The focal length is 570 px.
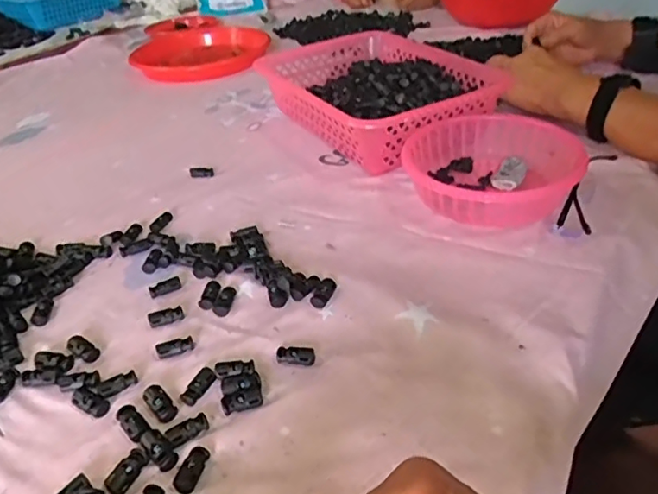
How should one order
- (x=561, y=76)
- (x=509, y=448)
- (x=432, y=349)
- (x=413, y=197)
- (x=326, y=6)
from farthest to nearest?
(x=326, y=6) → (x=561, y=76) → (x=413, y=197) → (x=432, y=349) → (x=509, y=448)

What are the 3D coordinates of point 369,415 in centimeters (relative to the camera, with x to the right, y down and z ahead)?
(2.6, 11.0, 37.1)

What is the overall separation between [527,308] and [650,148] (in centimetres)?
28.9

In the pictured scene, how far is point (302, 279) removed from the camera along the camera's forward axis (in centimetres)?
47.5

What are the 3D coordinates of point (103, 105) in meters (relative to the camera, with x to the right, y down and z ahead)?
(-0.348, -0.217, 0.879)

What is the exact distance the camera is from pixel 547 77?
0.649m

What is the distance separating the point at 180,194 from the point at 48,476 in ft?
1.126

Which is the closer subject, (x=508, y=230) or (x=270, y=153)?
(x=508, y=230)

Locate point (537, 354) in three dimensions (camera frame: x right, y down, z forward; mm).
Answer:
(144, 74, 395)

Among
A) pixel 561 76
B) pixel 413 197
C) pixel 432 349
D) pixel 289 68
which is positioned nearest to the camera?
pixel 432 349

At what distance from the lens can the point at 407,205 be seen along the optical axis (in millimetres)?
567

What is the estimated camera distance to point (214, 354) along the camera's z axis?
0.424 metres

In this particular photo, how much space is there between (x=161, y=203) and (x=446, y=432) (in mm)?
398

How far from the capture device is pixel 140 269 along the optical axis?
519mm

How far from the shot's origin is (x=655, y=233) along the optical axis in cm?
51.2

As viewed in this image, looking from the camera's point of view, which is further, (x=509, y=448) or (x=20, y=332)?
(x=20, y=332)

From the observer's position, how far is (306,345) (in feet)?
1.393

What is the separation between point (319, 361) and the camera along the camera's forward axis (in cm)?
41.3

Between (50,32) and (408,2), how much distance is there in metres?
0.774

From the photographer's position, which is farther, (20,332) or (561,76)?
(561,76)

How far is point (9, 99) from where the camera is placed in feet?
3.042

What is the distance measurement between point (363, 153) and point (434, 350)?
27.1cm

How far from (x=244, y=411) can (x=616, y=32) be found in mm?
704
